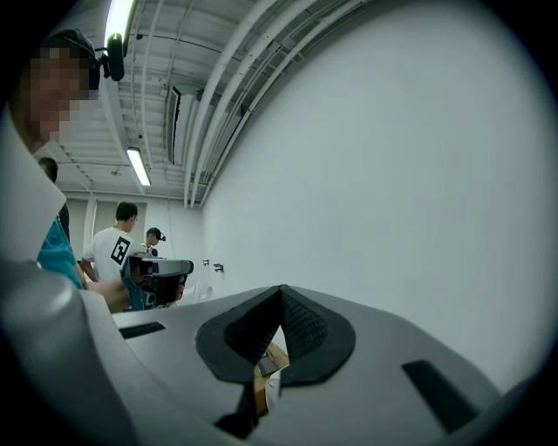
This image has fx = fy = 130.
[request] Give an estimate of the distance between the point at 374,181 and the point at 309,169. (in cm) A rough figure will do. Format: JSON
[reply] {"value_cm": 30}
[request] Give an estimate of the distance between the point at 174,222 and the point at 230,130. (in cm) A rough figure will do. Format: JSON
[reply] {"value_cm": 298}
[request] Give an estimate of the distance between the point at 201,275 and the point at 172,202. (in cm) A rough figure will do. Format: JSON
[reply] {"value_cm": 218}
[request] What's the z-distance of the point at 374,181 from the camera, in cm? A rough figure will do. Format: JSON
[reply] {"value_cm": 36}
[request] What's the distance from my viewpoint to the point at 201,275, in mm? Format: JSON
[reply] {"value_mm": 2904}
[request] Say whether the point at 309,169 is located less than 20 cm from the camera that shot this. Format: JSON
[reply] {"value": false}
